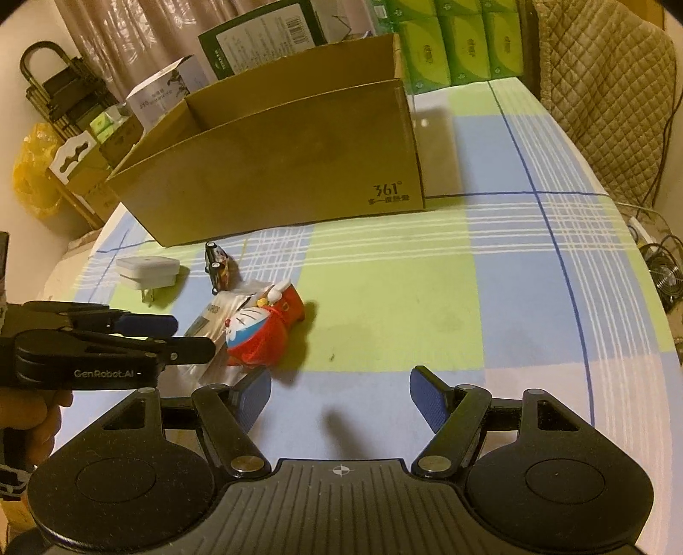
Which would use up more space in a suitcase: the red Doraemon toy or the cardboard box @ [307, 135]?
the cardboard box
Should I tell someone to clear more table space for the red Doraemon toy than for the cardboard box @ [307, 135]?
no
